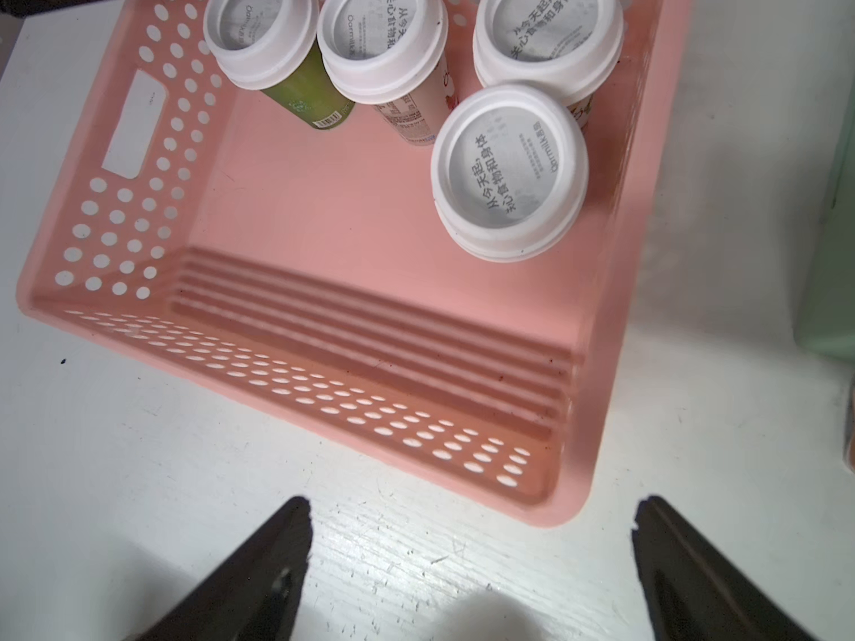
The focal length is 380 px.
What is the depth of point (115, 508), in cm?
28.6
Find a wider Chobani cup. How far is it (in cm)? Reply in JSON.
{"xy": [385, 13], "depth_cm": 20.4}
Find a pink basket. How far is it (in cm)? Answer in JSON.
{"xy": [268, 266], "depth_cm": 28.4}
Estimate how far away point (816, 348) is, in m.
0.19
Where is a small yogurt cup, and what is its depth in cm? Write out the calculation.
Location: (510, 153)
Edge pixels: (431, 173), (588, 173)
Size in the image = 588 - 431 = 157 px
Real size ≈ 6.8 cm
Distance from the camera = focal length * real size / size in the image = 380 * 6.8 / 157 = 16.5 cm
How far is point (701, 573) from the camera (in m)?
0.07
